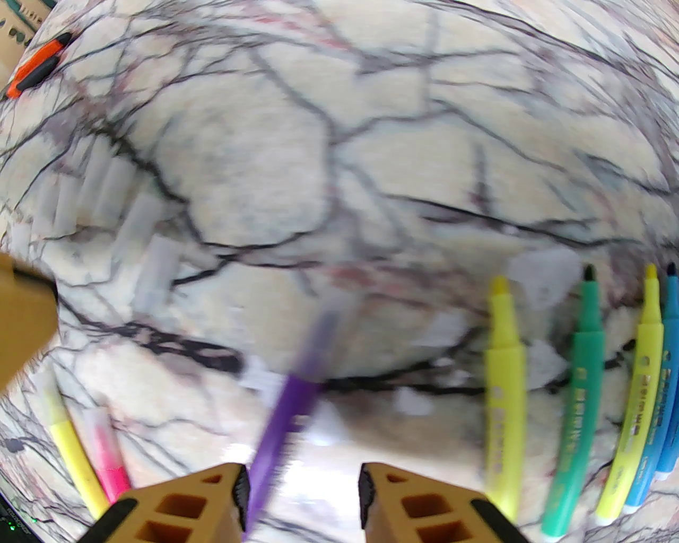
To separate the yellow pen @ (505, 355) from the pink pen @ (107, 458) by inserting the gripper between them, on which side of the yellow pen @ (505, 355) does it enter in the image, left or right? left
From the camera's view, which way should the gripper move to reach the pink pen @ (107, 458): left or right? left
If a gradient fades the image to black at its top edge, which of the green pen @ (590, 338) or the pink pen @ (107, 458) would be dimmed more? the green pen
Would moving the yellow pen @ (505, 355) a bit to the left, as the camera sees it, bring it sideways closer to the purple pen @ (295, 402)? yes
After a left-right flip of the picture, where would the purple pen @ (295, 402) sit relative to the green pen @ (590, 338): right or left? right
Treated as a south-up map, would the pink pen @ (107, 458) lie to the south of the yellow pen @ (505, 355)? no
